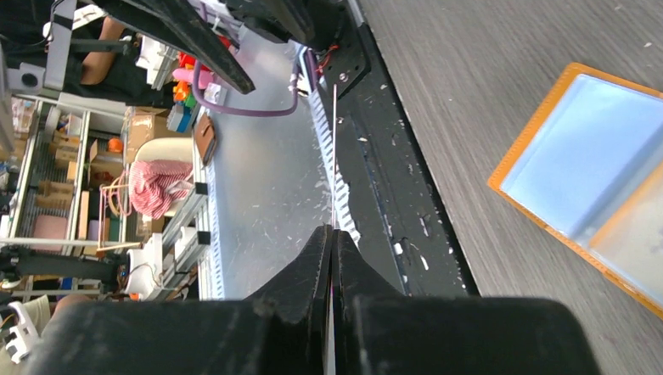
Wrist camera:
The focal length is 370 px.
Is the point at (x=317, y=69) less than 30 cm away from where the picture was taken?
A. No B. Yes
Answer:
A
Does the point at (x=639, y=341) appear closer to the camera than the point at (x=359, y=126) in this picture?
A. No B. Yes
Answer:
B
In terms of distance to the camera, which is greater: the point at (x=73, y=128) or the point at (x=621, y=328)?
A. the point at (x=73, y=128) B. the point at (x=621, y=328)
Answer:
A
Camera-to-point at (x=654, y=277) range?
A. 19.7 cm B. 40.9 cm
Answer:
A
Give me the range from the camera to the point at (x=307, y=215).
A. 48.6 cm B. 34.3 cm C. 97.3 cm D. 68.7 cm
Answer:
A
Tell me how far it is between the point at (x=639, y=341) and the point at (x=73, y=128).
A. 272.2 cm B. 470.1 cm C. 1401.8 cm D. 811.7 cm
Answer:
B
